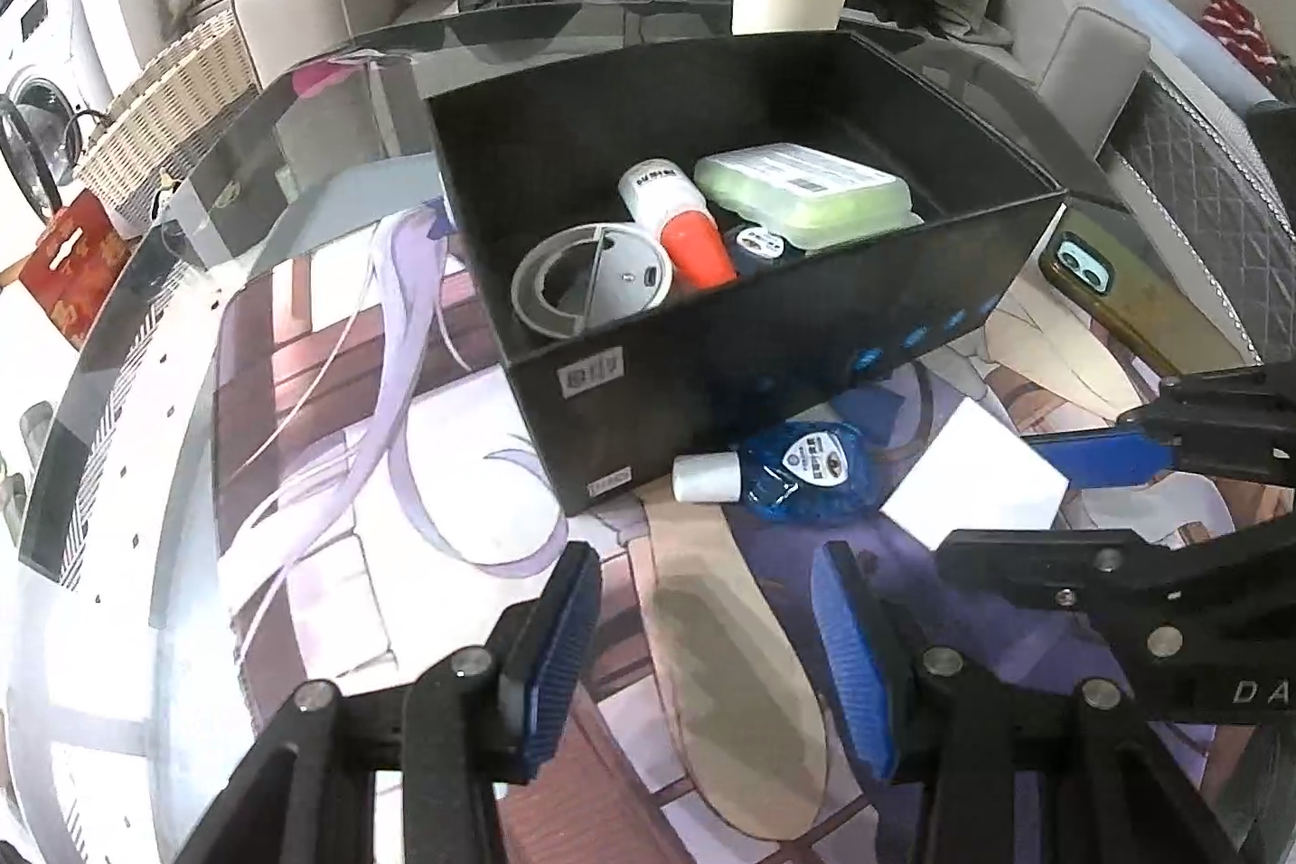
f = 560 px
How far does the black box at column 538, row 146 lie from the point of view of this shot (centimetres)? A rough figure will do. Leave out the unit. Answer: 17
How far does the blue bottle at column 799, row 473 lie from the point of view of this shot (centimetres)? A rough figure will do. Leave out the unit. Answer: 16
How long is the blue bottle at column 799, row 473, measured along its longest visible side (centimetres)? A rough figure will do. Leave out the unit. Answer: 6
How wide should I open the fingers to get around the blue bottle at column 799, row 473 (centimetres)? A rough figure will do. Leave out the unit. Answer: 3
